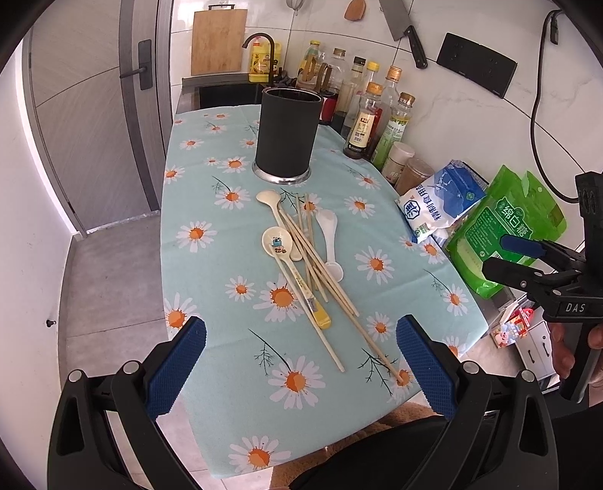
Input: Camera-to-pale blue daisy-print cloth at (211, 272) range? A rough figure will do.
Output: ~292 mm.
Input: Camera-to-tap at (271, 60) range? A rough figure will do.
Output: ~838 mm.
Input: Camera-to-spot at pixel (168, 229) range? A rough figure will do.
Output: ~322 mm.
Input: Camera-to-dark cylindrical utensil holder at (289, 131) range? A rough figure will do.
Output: ~358 mm.
